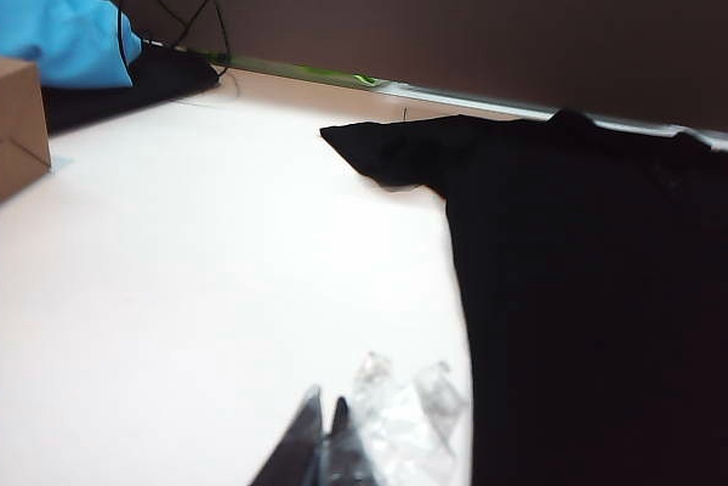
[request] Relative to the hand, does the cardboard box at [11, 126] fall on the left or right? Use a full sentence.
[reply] Horizontally, the cardboard box at [11, 126] is offset from the gripper to the left.
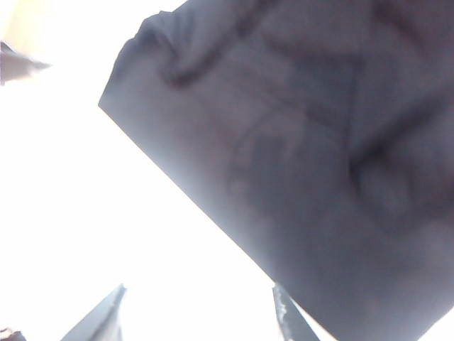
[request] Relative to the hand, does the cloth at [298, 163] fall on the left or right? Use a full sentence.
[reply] Horizontally, the cloth at [298, 163] is offset from the gripper to the right.
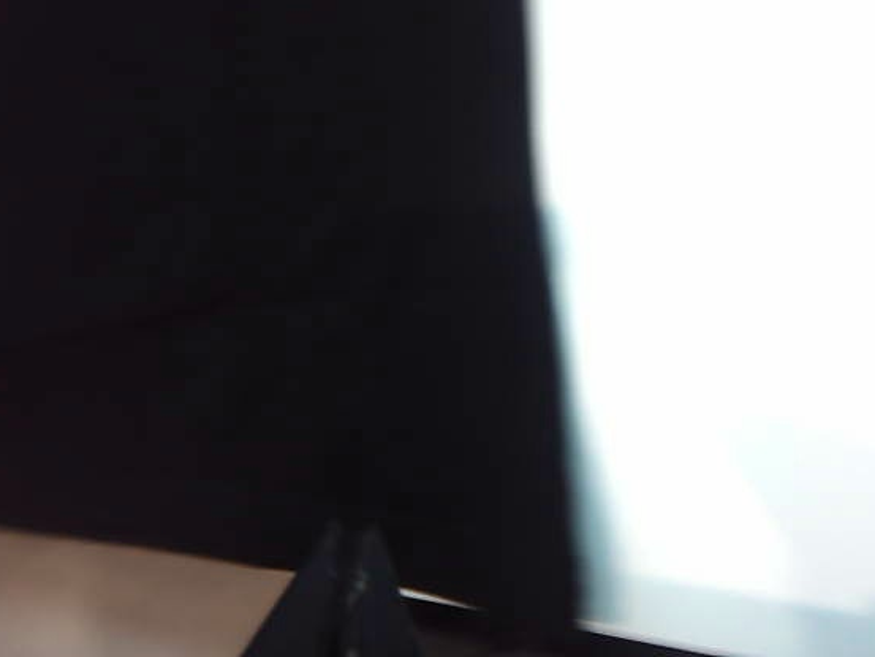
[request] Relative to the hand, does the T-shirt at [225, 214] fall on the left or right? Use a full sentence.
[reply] Horizontally, the T-shirt at [225, 214] is offset from the gripper to the left.
